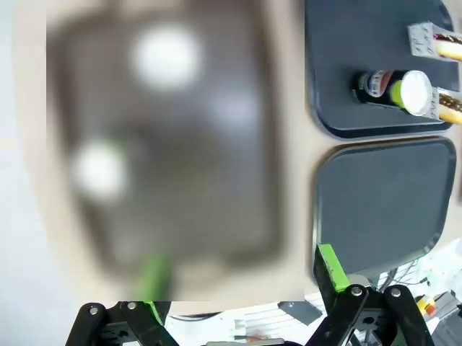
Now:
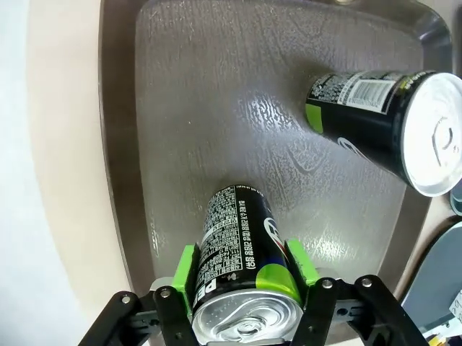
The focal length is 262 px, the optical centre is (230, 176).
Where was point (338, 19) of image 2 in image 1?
[176, 18]
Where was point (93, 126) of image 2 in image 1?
[51, 112]
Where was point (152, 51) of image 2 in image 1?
[76, 64]
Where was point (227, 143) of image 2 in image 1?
[120, 107]
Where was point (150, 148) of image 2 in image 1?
[81, 118]
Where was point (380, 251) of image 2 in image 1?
[260, 176]
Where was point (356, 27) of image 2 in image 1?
[190, 19]
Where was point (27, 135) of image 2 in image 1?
[15, 124]
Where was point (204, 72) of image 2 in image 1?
[103, 70]
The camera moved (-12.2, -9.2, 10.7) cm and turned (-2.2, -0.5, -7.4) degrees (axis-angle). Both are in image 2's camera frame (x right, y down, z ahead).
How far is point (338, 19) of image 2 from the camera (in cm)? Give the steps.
In image 1: (176, 18)
Lens distortion: too large to triangulate
Estimated depth ≈ 16.6 cm
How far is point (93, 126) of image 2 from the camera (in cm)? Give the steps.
In image 1: (51, 112)
Lens distortion: too large to triangulate
Estimated depth ≈ 18.7 cm
